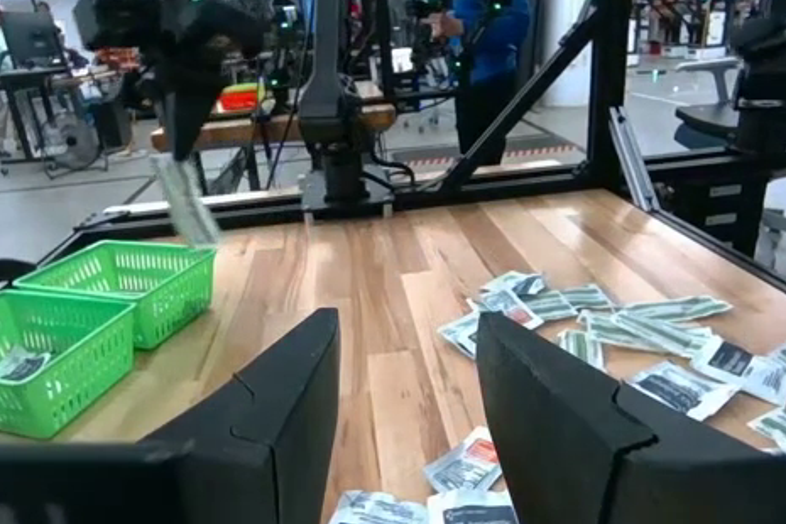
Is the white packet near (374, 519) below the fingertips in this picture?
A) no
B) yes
B

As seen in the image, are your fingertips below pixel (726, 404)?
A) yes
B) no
B

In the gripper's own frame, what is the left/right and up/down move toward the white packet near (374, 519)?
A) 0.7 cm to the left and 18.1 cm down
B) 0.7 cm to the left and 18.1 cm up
A

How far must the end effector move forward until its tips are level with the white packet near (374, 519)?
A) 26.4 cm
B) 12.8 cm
B

